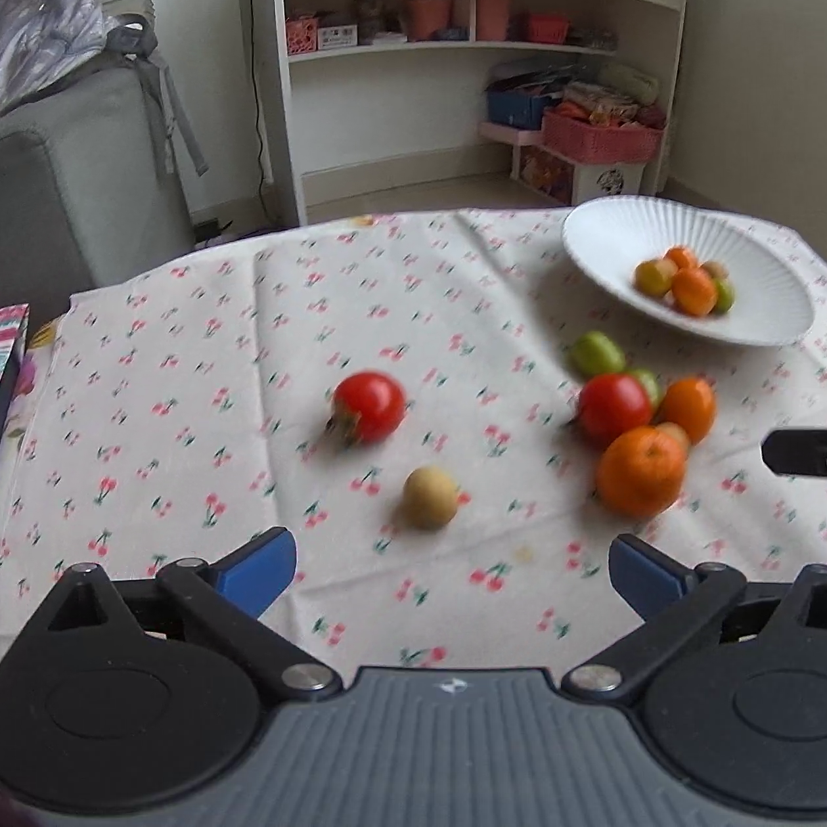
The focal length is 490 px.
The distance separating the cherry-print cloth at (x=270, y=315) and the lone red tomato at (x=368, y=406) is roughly 6 in.
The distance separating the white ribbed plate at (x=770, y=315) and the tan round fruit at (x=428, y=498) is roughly 12 in.
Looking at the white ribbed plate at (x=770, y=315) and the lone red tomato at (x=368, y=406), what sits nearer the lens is the lone red tomato.
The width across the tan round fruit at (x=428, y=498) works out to 1 in.
